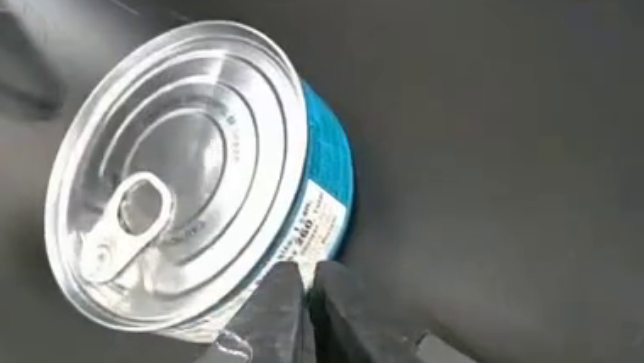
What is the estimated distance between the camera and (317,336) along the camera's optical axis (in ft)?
0.316

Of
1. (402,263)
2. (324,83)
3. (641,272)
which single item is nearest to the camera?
(641,272)

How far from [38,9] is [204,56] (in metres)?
0.184

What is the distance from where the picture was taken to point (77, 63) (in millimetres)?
241

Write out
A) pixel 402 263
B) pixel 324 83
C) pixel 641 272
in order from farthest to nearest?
pixel 324 83 > pixel 402 263 > pixel 641 272

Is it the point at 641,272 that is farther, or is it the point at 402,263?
the point at 402,263

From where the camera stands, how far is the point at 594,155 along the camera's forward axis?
0.133 m

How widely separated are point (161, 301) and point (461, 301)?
71 mm

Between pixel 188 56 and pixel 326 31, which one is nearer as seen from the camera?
pixel 188 56

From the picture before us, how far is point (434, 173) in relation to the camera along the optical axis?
148 mm

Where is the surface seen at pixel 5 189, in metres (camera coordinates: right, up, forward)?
(-0.141, -0.003, 0.231)

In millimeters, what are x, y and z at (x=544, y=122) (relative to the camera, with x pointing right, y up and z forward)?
(54, 14, 141)

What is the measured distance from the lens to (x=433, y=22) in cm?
16.6

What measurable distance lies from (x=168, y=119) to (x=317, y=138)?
0.140 ft

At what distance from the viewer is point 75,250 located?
14.2 centimetres

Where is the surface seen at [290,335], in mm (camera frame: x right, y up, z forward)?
(-4, -21, 74)

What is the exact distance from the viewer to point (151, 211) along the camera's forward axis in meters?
0.138

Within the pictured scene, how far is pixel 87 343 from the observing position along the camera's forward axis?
0.585 feet

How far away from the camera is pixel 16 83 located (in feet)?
0.497

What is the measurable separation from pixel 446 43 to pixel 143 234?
0.325 feet

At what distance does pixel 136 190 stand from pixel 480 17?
0.347 ft

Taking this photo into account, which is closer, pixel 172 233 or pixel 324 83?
pixel 172 233

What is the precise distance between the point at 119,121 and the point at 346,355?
10.3cm
